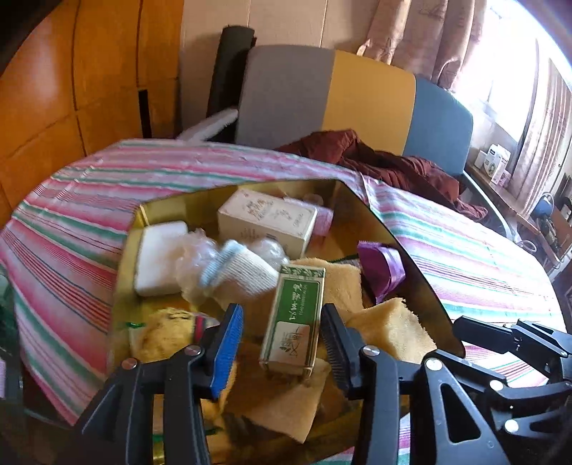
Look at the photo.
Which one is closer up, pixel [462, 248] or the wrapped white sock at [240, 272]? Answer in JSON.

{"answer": "wrapped white sock at [240, 272]"}

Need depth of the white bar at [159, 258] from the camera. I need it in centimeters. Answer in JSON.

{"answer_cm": 21.0}

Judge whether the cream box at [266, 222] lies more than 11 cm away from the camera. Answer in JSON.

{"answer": true}

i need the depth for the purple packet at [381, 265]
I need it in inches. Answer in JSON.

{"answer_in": 7.2}

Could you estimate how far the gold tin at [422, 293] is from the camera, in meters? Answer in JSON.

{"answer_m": 0.185}

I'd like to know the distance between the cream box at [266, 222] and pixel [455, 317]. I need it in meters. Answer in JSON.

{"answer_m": 0.270}

